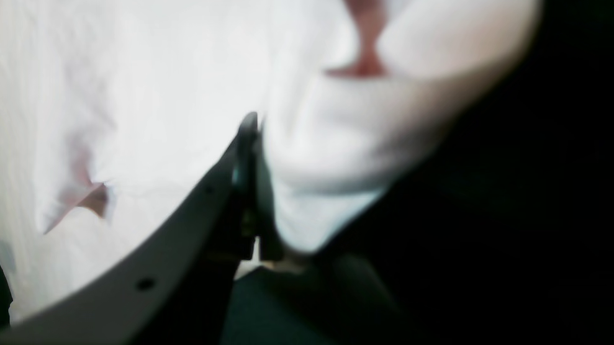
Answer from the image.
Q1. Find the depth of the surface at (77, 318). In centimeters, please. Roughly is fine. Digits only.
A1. 5

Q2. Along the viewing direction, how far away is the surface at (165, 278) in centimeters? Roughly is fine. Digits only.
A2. 6

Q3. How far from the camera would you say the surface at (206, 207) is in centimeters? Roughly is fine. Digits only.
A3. 8

